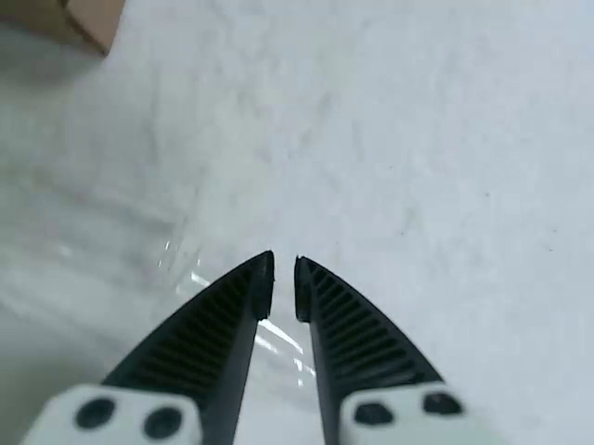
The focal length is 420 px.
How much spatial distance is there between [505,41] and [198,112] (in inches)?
6.96

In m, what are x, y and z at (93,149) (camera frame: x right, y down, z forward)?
(-0.106, -0.036, 0.207)

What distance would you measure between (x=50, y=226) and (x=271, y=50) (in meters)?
0.141

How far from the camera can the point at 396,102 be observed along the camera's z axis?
0.230 metres

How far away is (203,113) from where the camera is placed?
21.5 cm

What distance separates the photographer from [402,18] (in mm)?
231

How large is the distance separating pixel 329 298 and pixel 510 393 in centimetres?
18.2

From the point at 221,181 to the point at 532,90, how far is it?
18.3 cm

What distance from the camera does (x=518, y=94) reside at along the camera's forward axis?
240mm

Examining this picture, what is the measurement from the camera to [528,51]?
24.1cm

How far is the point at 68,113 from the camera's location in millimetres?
206

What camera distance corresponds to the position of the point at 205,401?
0.266 feet

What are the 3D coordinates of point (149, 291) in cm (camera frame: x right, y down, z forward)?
(-7.9, 3.5, 21.0)

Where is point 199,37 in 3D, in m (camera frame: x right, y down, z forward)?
(-0.056, -0.095, 0.216)

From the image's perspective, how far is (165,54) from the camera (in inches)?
8.39

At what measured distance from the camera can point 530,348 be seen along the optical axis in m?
0.241

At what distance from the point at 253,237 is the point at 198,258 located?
3.0 centimetres

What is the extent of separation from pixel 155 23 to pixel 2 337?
17.1 centimetres
